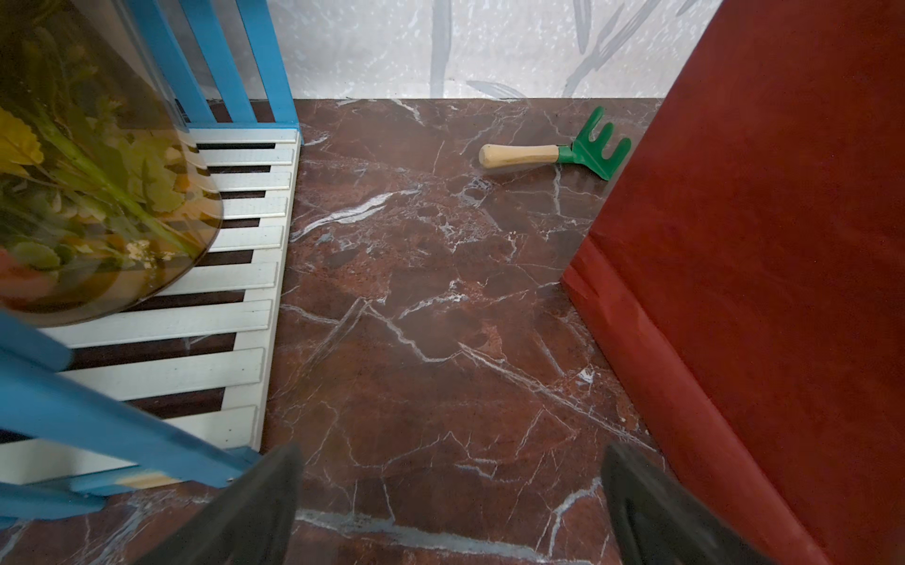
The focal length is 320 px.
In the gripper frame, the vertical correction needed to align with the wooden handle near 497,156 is 4.9cm up.
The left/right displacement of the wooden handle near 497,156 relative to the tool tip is 4.8cm right.
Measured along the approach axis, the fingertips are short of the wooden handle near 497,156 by 27.5cm.
